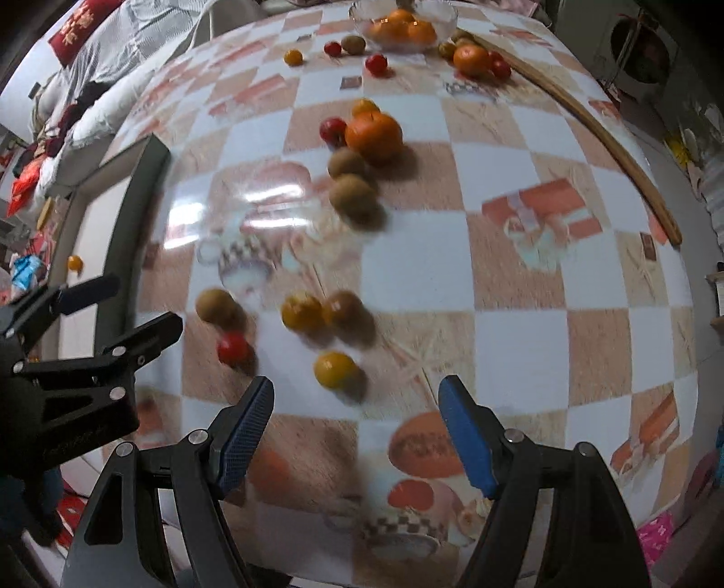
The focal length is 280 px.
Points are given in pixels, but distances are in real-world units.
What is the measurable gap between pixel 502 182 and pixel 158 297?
0.913 ft

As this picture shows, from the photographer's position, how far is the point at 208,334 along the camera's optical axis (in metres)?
0.174

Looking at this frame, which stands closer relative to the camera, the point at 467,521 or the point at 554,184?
the point at 467,521

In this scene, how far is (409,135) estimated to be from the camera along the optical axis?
179 millimetres

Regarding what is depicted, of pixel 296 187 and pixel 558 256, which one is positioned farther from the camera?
pixel 296 187

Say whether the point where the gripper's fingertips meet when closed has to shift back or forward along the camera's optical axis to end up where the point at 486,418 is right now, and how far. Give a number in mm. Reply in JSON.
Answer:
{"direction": "back", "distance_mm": 48}

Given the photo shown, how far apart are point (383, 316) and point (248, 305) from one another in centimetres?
8.7

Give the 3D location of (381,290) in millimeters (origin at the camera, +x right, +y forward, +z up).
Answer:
(15, 160, 11)

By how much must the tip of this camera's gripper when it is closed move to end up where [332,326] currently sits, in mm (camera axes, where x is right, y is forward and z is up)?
(-14, 32, 26)

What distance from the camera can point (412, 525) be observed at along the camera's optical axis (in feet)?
0.414

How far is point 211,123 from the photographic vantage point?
22.2 centimetres

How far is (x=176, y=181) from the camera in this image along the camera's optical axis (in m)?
0.212

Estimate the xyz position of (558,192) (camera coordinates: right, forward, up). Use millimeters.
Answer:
(150, 152, 86)

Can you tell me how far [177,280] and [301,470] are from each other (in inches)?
6.57

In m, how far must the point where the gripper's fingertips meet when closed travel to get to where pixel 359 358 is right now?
0.027

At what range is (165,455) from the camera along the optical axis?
0.064 meters

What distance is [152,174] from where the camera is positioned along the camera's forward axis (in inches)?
8.29

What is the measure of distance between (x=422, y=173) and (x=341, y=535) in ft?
0.799

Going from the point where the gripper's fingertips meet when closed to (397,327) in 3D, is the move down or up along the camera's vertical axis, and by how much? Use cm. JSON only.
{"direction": "up", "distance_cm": 2.6}

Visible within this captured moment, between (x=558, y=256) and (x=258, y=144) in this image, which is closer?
(x=558, y=256)

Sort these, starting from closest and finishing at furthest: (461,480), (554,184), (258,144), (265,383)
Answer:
1. (265,383)
2. (461,480)
3. (554,184)
4. (258,144)

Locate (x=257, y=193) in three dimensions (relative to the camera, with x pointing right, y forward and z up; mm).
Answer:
(-74, 188, 87)

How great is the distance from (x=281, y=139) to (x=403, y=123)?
101 mm

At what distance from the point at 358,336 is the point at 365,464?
7.5 centimetres

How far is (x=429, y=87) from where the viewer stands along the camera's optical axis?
0.187 m

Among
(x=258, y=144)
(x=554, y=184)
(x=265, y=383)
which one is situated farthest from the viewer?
(x=258, y=144)

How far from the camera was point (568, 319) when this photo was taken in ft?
0.453
